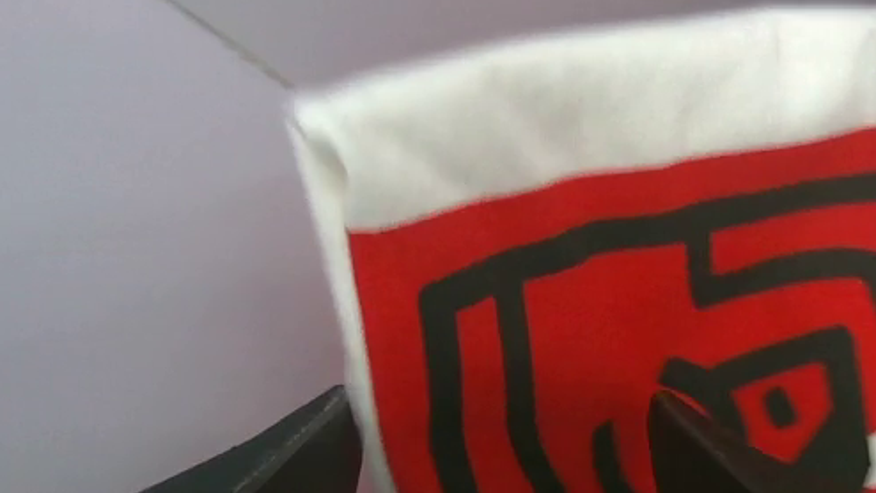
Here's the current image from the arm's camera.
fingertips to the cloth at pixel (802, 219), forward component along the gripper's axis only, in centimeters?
Estimated 5 centimeters.
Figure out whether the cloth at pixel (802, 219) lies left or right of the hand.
Right, judging by the image.
